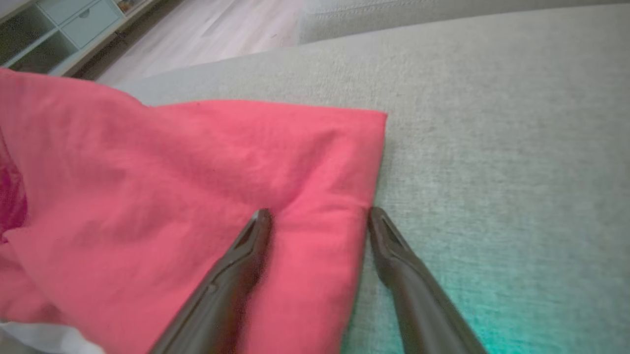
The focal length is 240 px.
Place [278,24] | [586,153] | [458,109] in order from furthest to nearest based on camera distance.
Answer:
[278,24], [458,109], [586,153]

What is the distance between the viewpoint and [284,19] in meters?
1.248

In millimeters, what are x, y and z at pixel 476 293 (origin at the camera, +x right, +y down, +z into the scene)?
(53, 32, 79)

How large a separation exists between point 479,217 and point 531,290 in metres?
0.029

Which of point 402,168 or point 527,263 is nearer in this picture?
point 527,263

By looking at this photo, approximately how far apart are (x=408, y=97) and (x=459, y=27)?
9.9cm

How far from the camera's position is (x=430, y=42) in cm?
17.4

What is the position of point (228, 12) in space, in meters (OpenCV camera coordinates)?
(-0.592, -1.255, 1.611)

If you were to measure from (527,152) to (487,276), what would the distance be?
0.194ft

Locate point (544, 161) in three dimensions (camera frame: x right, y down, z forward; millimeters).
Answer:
(94, -14, 96)

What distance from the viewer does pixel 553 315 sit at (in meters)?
0.070

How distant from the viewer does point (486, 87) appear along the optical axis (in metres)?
0.128

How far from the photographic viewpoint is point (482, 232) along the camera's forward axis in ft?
0.290

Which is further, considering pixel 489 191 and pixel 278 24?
pixel 278 24

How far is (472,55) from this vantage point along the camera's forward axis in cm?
15.0

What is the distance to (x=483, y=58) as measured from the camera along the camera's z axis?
145 mm

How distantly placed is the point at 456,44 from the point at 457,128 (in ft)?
0.297

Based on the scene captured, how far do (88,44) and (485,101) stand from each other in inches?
88.57

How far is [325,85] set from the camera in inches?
6.83

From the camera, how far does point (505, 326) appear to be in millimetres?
72

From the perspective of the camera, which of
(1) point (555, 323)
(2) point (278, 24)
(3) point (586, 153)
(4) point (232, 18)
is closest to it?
(1) point (555, 323)

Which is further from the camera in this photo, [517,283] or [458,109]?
[458,109]

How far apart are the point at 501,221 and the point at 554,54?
12.3 cm
